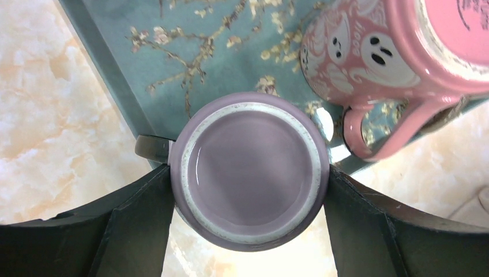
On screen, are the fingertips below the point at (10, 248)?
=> no
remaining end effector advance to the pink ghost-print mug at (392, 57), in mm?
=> ~25 mm
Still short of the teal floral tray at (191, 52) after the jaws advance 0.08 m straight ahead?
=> yes
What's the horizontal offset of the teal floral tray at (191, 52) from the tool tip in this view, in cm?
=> left by 4.7 cm
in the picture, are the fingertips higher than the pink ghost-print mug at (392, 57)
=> no
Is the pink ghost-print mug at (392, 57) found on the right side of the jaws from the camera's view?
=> yes
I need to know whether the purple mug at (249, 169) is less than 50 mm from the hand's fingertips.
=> yes
